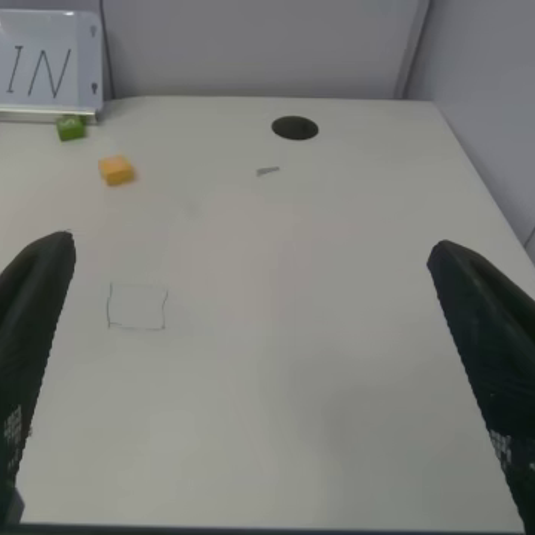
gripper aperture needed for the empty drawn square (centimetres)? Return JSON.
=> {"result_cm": 5}
